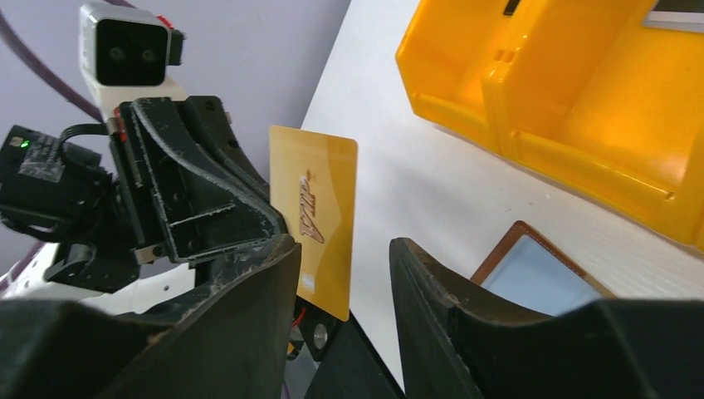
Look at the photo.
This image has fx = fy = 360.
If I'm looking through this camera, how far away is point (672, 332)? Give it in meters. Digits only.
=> 0.031
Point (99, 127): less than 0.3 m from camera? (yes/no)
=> yes
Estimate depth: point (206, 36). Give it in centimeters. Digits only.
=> 58.3
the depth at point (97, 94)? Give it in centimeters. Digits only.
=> 22.0
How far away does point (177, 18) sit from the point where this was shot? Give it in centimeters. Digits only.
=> 55.8
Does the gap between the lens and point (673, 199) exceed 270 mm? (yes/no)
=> no
